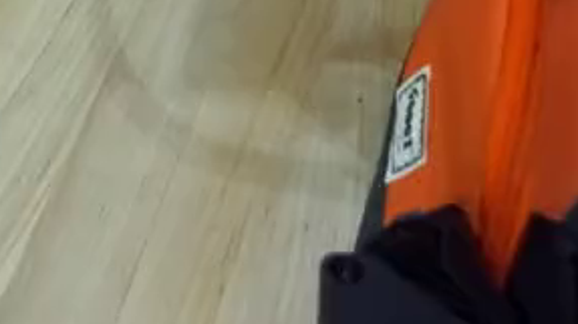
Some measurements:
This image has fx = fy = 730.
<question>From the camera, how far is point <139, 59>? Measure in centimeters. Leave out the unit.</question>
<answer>32.6</answer>
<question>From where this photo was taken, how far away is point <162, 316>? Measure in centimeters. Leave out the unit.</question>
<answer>26.2</answer>
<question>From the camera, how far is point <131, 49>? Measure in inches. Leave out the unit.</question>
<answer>13.0</answer>
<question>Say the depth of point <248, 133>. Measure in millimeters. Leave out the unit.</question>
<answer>300</answer>
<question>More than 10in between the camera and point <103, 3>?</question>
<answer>yep</answer>
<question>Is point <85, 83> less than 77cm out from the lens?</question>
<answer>yep</answer>
